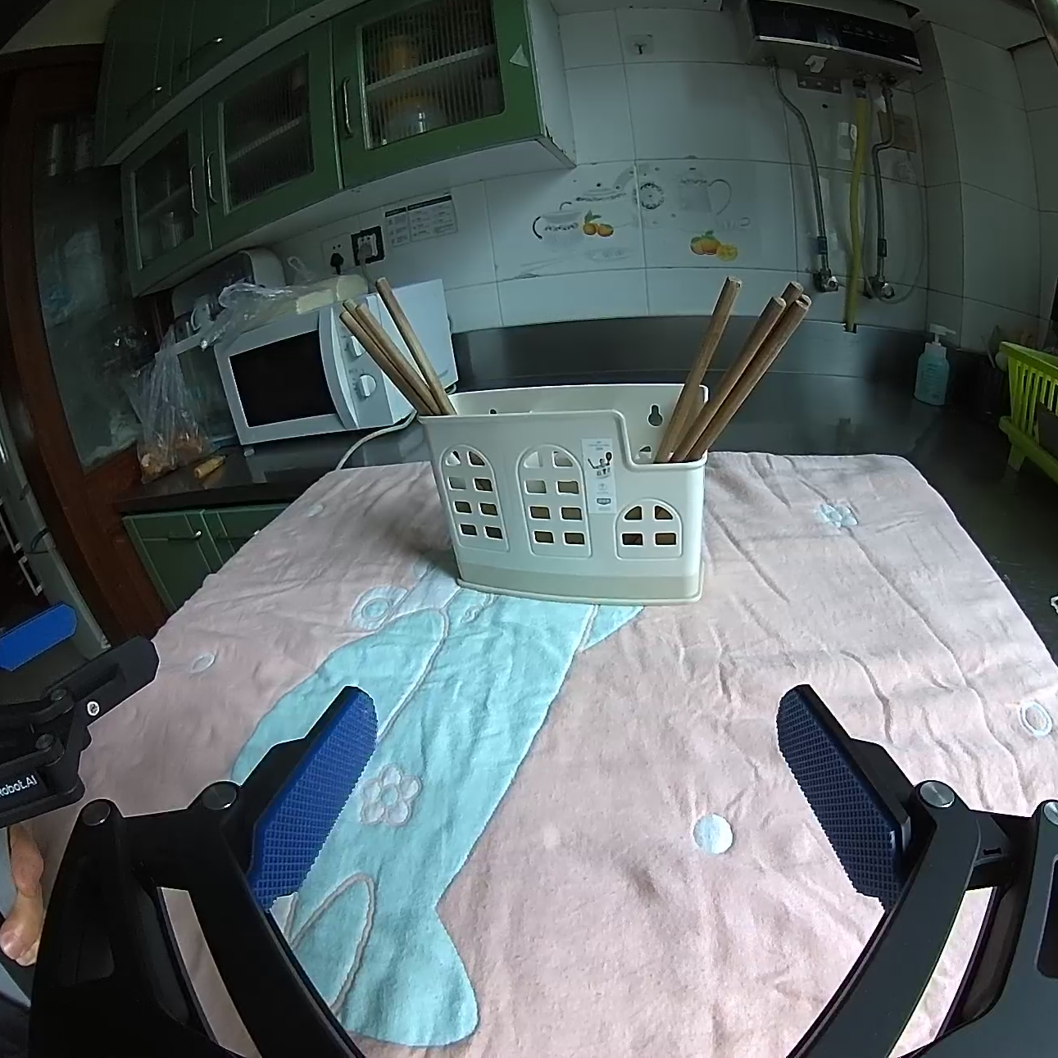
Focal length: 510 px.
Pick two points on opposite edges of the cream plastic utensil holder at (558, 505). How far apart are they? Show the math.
Real size: about 15.5 cm
Edges: (562, 386), (566, 599)
Size in the image = sqrt((566 - 562)^2 + (599 - 386)^2) = 213 px
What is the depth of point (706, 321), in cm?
96.5
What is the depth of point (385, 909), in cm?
18.4
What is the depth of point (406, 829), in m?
0.224
